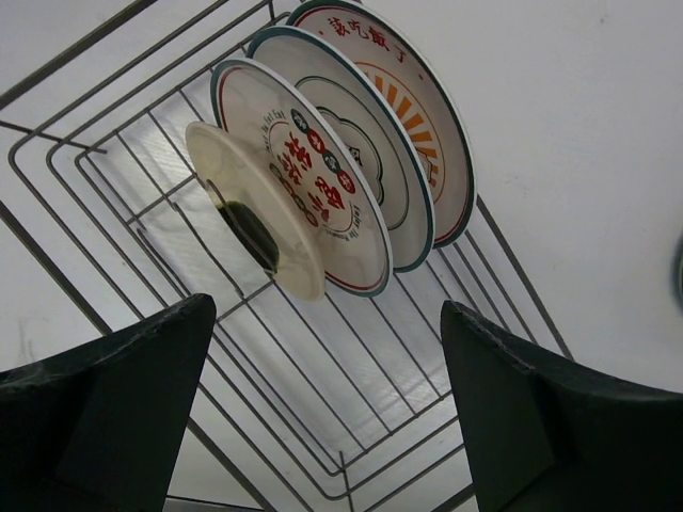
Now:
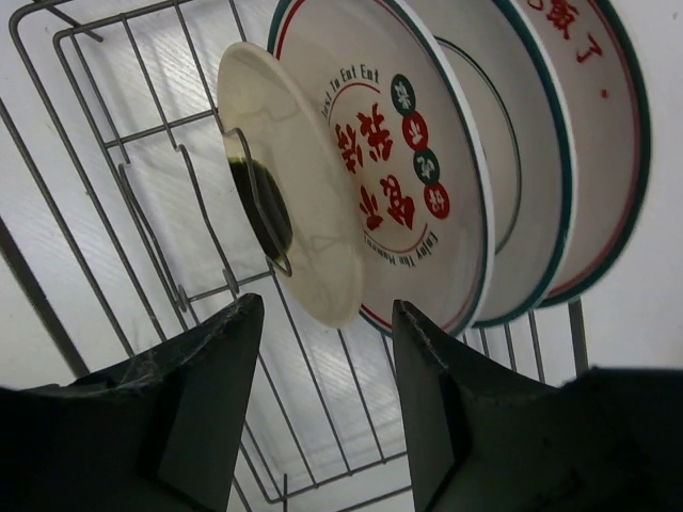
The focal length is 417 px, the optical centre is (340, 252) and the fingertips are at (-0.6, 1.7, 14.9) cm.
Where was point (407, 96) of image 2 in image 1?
[302, 121]
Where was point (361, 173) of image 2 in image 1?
[303, 182]
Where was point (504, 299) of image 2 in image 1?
[409, 246]
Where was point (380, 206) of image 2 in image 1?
[323, 201]
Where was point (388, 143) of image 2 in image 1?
[307, 155]
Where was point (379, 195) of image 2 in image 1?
[319, 194]
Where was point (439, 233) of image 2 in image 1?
[358, 204]
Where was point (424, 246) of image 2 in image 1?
[356, 218]
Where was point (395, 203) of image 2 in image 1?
[328, 195]
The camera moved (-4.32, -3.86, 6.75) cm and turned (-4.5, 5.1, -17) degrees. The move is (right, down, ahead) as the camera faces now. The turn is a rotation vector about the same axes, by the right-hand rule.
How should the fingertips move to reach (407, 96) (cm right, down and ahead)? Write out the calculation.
Same point in image 1: (302, 121)
Lens distortion: small
With the camera's turn undone = (302, 121) rotated by (4.5, -5.1, 17) degrees = (310, 72)
Disparity in x = 310 - 407 = -97 px
Pixels from centre = 310 - 340 = -30 px
Depth = (focal length · move right - pixels from centre · move ahead) / disparity = (417 · (-4.32) - (-30) · 6.75) / (-97) = (-1801.44 - (-202.5)) / (-97) = -1598.94 / (-97) = 16.5 cm
Right of the camera = (x - centre x) · depth / focal length = (407 - 340) · 16.5 / 417 = 2.7 cm
Down from the camera = (y - centre y) · depth / focal length = (96 - 252) · 16.5 / 417 = -6.2 cm
Offset = (right, down, depth) - fingertips = (2.7, -6.2, 16.5) - (-0.6, 1.7, 14.9) = (3.3, -7.9, 1.6) cm
Would closing now pinch that exact spot? no
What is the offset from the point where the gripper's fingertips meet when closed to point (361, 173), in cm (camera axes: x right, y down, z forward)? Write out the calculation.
Same point in image 1: (303, 182)
Lens distortion: small
With the camera's turn undone = (303, 182) rotated by (4.5, -5.1, 17) degrees = (292, 134)
Disparity in x = 292 - 361 = -69 px
Pixels from centre = 292 - 340 = -48 px
Depth = (focal length · move right - pixels from centre · move ahead) / disparity = (417 · (-4.32) - (-48) · 6.75) / (-69) = (-1801.44 - (-324)) / (-69) = -1477.44 / (-69) = 21.4 cm
Right of the camera = (x - centre x) · depth / focal length = (361 - 340) · 21.4 / 417 = 1.1 cm
Down from the camera = (y - centre y) · depth / focal length = (173 - 252) · 21.4 / 417 = -4.1 cm
Offset = (right, down, depth) - fingertips = (1.1, -4.1, 21.4) - (-0.6, 1.7, 14.9) = (1.7, -5.8, 6.5) cm
Would closing now pinch that exact spot? no
